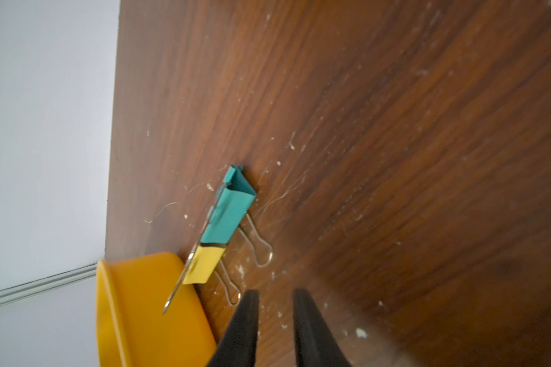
Measure the gap from the fingertips to the teal clip at pixel (235, 195).
2.4 inches

